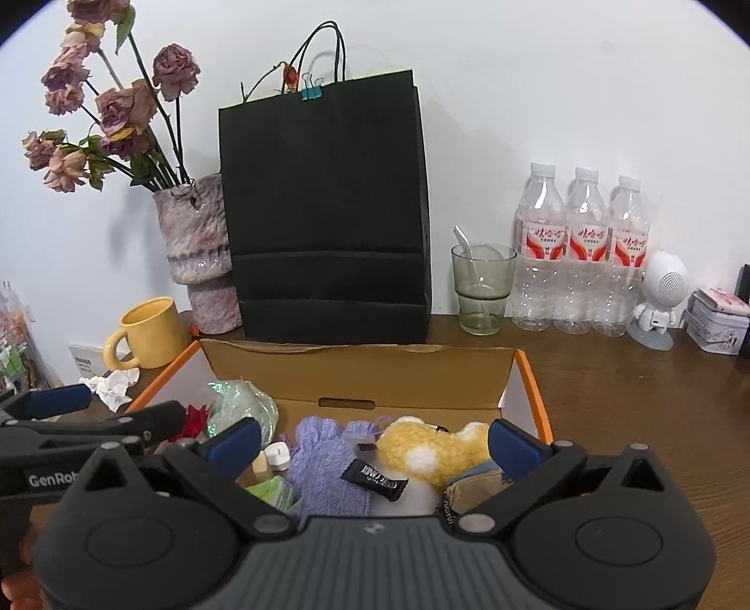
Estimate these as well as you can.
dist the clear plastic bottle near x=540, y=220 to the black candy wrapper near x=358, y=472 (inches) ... 14.1
